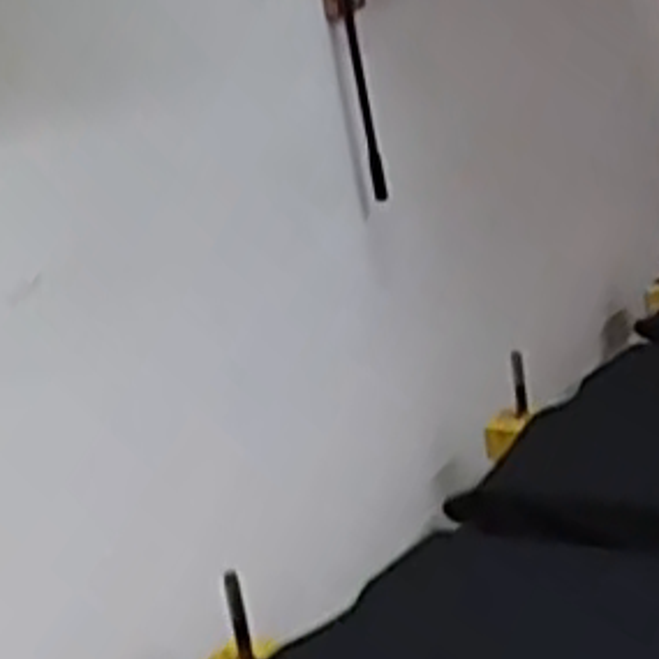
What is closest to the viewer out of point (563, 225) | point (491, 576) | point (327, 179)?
point (491, 576)

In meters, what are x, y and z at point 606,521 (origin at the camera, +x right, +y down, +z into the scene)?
(0.247, 0.172, 1.152)

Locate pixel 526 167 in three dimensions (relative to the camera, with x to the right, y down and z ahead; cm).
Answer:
(22.1, -18.3, 146.7)

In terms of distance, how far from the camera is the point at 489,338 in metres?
1.499

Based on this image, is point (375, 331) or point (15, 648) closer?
point (15, 648)

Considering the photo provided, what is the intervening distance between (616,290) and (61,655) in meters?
0.871

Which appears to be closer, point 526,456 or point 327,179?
point 327,179

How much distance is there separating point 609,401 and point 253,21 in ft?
1.964

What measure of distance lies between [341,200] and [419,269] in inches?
5.40

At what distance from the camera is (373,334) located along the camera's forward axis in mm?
1351

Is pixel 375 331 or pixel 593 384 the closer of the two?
pixel 375 331

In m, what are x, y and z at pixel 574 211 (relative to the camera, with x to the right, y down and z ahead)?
(0.300, -0.145, 1.588)

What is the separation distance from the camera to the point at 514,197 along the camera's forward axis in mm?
1466

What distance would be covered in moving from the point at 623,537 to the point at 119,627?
45.4cm

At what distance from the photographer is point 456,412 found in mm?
1473

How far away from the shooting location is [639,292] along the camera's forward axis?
5.635ft

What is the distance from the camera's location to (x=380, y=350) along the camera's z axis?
1.359 meters

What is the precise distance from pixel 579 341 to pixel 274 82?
2.189ft

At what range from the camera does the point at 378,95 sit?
1244 millimetres

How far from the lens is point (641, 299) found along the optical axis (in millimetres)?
1728

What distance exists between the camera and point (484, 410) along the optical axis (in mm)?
1489

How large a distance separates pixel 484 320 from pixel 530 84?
26.9cm

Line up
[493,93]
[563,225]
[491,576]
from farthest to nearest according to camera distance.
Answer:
[563,225], [493,93], [491,576]
